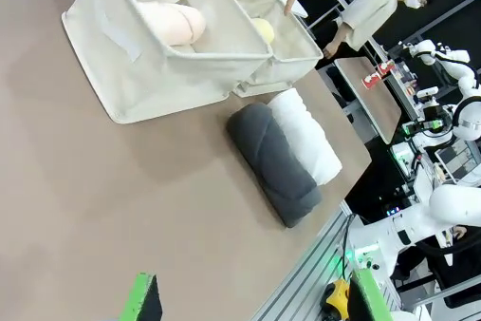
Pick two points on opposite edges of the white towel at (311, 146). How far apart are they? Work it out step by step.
Physical size ≈ 20.5 cm
Opposite edges: (277, 95), (332, 178)
Size in pixels = sqrt((332 - 277)^2 + (178 - 95)^2) = 100 px
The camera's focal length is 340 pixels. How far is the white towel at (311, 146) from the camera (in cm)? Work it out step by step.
Depth = focal length * physical size / size in pixels = 340 * 20.5 / 100 = 69.7 cm
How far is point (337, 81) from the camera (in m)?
2.488
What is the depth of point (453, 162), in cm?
244.2
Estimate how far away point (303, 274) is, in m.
0.826
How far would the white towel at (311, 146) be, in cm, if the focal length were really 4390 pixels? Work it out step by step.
Depth = focal length * physical size / size in pixels = 4390 * 20.5 / 100 = 900.0 cm
